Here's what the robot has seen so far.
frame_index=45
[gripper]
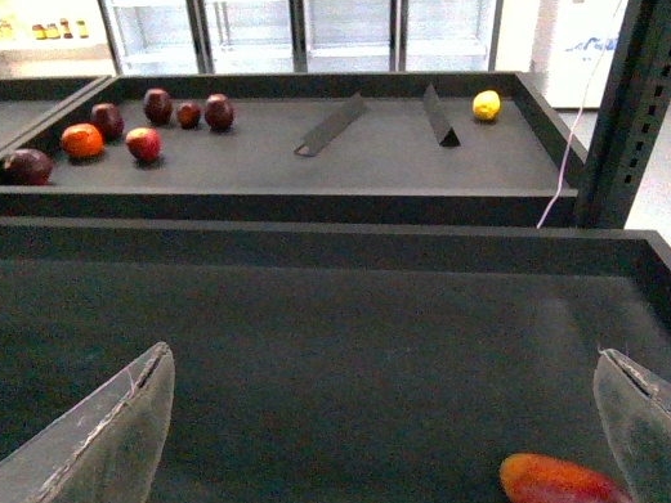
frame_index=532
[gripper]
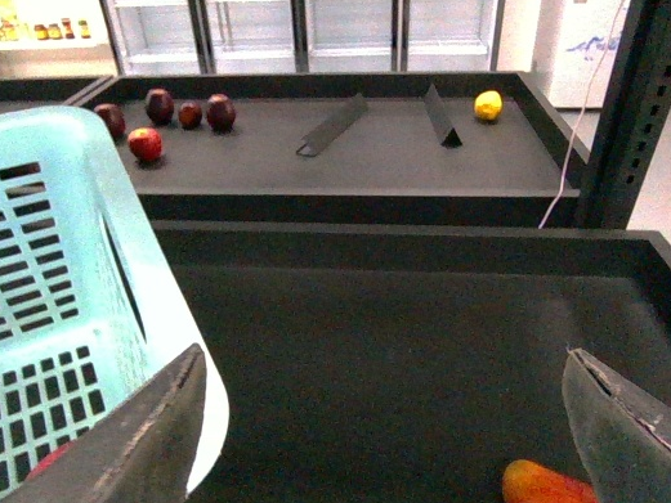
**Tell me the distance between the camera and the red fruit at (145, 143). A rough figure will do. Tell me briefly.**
The depth of the red fruit at (145, 143) is 1106 mm.

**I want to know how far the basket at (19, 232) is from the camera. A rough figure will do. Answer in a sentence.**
From the viewpoint of this photo, the basket at (19, 232) is 372 mm away.

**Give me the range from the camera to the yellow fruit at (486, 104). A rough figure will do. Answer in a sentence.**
From the viewpoint of this photo, the yellow fruit at (486, 104) is 1257 mm away.

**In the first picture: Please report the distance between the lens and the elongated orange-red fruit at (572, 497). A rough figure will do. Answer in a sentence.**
Relative to the camera, the elongated orange-red fruit at (572, 497) sits at a depth of 436 mm.

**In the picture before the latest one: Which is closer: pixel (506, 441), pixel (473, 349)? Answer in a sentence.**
Weighing pixel (506, 441) against pixel (473, 349) for camera distance, the nearer is pixel (506, 441).

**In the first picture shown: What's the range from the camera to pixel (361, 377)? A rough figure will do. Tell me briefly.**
From the lens, pixel (361, 377) is about 624 mm away.

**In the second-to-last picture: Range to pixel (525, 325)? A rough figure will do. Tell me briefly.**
The depth at pixel (525, 325) is 692 mm.

